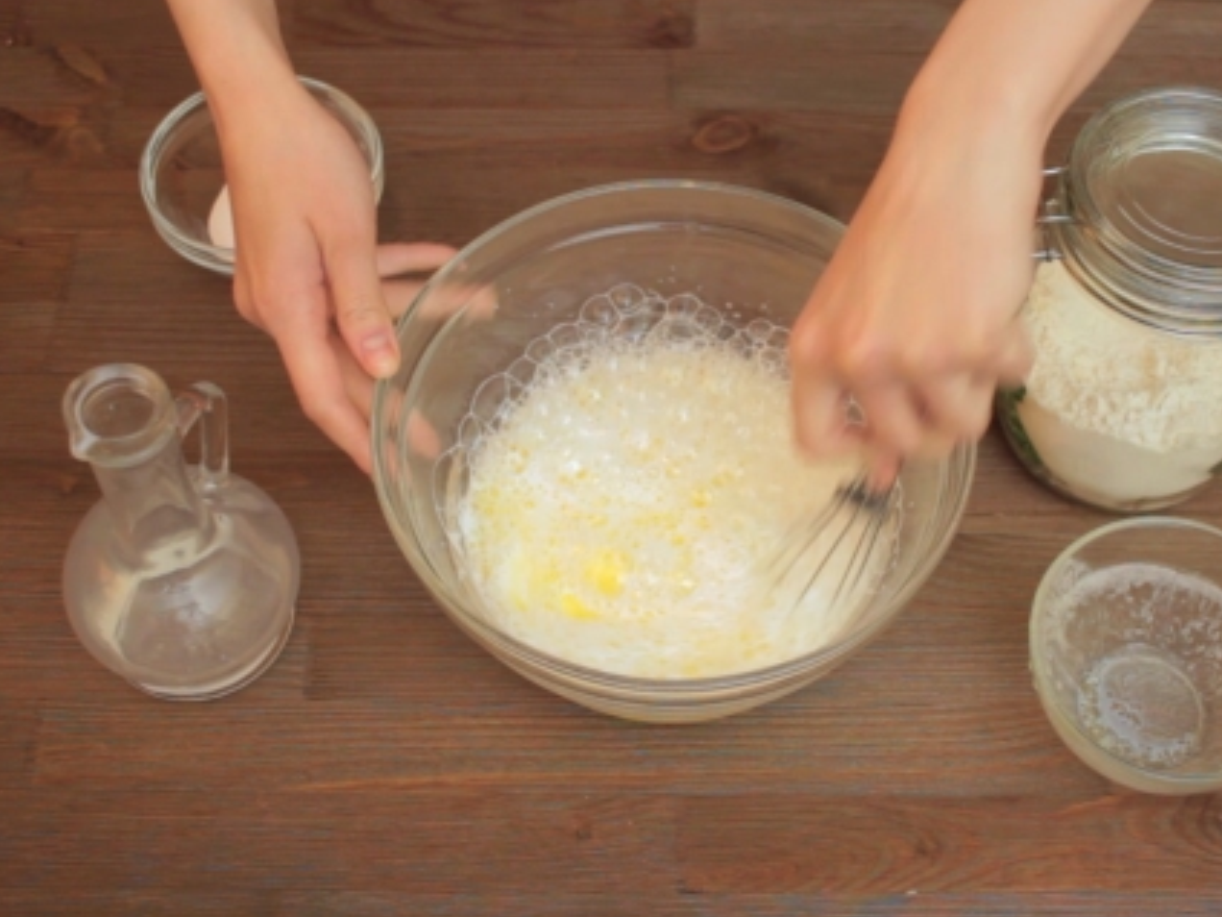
How far off is the glass jar lid @ (1194, 209) from whoever took this picture? Measure in millimetres. Digits only. 813
Judge whether the glass mixing bowl @ (554, 292) lies more than 1300 millimeters away from the camera. No.
The small glass bowl @ (1174, 656) — depth? Measure in millimetres. Digits only. 840
How much distance separates the camera from the glass jar? Measure in millimetres. Digits only. 782
Which has more distance from the camera: the point at (1185, 353) or the point at (799, 59)? point at (799, 59)
Next, the distance between the glass jar @ (1171, 292) and the glass mixing bowl @ (554, 292). Measure in millimetres. Digits only. 249
Kindly provide the distance between the glass jar lid @ (1194, 209) and the small glass bowl @ (1174, 656). Measure in millimetres. Digits only. 174
Estimate, in the real 3D scene, the distance from the point at (799, 59) to the point at (243, 756). Measure in millimetres. Digits only. 419
